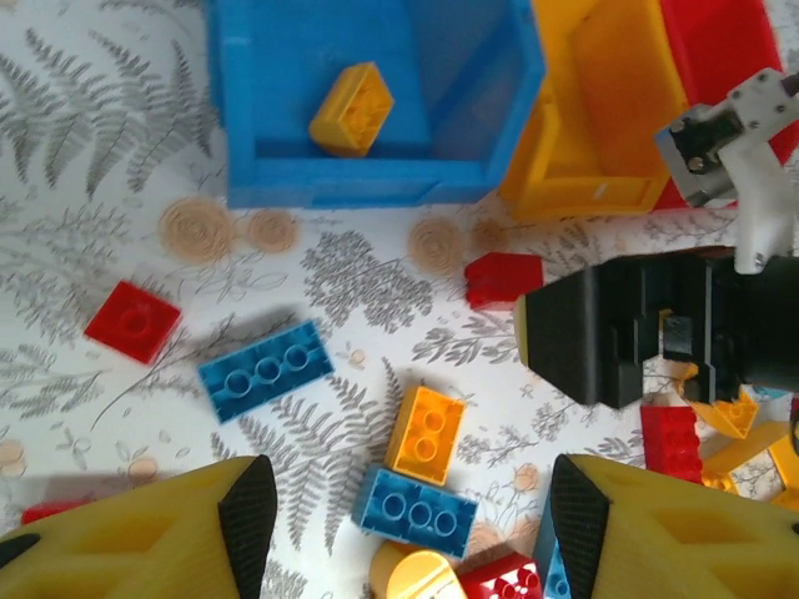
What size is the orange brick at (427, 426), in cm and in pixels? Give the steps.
Real size ≈ 4.9 cm
Edges: (412, 477), (438, 392)
Size in pixels = sqrt((438 - 412)^2 + (477 - 392)^2) = 89 px
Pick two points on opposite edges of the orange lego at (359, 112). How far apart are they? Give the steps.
Real size ≈ 3.7 cm
Edges: (328, 94), (381, 125)
Size in pixels = sqrt((381 - 328)^2 + (125 - 94)^2) = 61 px
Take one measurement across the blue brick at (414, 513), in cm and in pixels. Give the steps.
Real size ≈ 3.1 cm
Edges: (405, 541), (425, 483)
Size in pixels = sqrt((425 - 405)^2 + (541 - 483)^2) = 61 px
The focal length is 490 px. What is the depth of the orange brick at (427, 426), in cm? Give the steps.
Depth = focal length * real size / size in pixels = 490 * 4.9 / 89 = 27.0 cm
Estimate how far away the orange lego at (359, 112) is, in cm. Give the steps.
Depth = focal length * real size / size in pixels = 490 * 3.7 / 61 = 29.7 cm
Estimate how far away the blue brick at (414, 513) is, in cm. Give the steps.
Depth = focal length * real size / size in pixels = 490 * 3.1 / 61 = 24.9 cm
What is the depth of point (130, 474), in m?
0.240
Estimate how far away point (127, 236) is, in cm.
26.1
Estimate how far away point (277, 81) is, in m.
0.306
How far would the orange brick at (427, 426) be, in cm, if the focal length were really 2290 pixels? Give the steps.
Depth = focal length * real size / size in pixels = 2290 * 4.9 / 89 = 126.1 cm
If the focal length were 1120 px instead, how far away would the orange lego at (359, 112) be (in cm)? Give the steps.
Depth = focal length * real size / size in pixels = 1120 * 3.7 / 61 = 67.9 cm
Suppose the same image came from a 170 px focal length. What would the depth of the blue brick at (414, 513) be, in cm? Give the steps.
Depth = focal length * real size / size in pixels = 170 * 3.1 / 61 = 8.6 cm
